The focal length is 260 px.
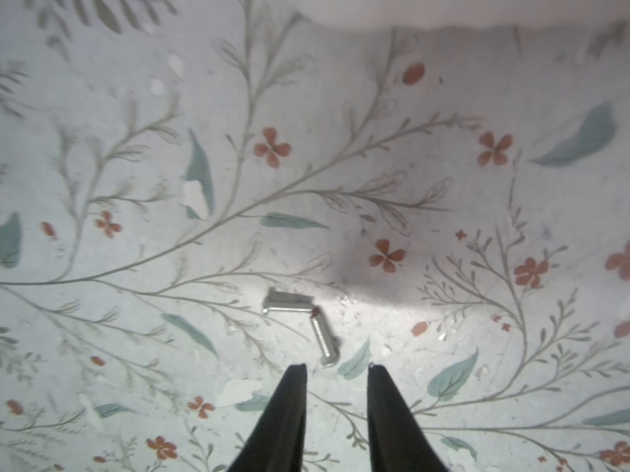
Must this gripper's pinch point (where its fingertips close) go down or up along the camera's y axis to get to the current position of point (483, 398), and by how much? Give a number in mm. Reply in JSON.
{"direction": "down", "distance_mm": 26}

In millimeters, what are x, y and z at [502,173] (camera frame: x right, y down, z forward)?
(72, -22, 95)

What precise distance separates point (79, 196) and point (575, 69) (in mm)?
207

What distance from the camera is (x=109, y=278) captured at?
0.143m

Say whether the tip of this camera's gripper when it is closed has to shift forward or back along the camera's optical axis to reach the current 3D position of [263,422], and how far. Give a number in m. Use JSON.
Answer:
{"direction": "back", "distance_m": 0.026}

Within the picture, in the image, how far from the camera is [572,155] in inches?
3.50

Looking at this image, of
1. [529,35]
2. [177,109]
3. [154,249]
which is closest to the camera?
[529,35]

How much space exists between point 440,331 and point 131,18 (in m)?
0.174

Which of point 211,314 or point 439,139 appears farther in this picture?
point 211,314

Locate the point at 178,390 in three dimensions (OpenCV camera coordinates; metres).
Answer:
(-0.077, 0.082, 0.159)

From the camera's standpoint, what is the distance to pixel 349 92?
0.097 metres

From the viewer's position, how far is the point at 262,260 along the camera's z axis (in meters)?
0.124

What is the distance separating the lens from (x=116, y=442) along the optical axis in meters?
0.183

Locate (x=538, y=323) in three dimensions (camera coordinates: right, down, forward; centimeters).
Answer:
(9.8, 3.6, 10.9)

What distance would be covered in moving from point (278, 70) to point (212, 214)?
0.205 feet

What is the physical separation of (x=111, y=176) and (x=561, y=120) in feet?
0.601

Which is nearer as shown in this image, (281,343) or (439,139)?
(439,139)

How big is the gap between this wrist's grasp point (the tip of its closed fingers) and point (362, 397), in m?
0.054

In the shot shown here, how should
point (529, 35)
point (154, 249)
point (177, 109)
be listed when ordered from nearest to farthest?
point (529, 35), point (177, 109), point (154, 249)

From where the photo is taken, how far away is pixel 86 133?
0.399ft

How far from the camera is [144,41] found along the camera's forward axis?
0.347ft

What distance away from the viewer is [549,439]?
0.125m

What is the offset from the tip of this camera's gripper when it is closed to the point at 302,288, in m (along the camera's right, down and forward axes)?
(-0.014, -0.026, 0.029)

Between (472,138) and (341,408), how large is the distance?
0.137 metres

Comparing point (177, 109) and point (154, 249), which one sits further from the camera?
point (154, 249)

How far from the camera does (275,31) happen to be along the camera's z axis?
0.096 meters

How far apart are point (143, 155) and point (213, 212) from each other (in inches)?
1.44
